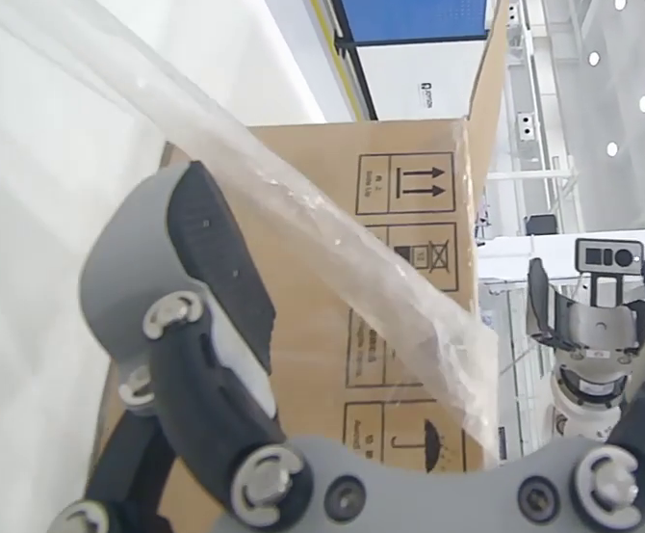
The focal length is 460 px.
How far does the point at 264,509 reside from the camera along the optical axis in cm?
6.5

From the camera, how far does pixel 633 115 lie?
5743 mm

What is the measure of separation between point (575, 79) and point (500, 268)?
11.566ft

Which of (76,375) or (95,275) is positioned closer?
(95,275)

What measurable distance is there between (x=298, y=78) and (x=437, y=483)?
1.508ft

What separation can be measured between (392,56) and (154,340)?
130.71 inches

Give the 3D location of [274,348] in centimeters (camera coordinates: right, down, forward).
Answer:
(-1.9, 3.4, 21.4)

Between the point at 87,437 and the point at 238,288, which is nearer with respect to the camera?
the point at 238,288

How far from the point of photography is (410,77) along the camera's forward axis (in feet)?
10.540

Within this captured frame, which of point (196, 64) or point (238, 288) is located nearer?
point (238, 288)

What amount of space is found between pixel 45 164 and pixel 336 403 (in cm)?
14.4

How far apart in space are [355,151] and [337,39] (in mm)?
3039

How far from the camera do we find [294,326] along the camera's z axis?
0.215 m

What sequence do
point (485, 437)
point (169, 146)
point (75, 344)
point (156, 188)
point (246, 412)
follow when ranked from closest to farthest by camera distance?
point (246, 412) → point (156, 188) → point (485, 437) → point (75, 344) → point (169, 146)

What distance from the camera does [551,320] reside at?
1.157 feet

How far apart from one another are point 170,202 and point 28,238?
11.8 centimetres

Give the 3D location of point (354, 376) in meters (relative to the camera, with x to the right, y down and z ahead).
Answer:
(0.014, 0.045, 0.202)

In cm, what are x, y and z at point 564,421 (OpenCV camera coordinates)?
(23.3, 15.6, 44.0)

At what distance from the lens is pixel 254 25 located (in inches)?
14.21

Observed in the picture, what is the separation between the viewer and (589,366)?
1.215 ft

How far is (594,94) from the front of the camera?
6.369 m

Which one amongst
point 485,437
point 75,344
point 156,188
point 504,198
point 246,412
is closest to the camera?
point 246,412

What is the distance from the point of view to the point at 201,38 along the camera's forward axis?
29.1cm
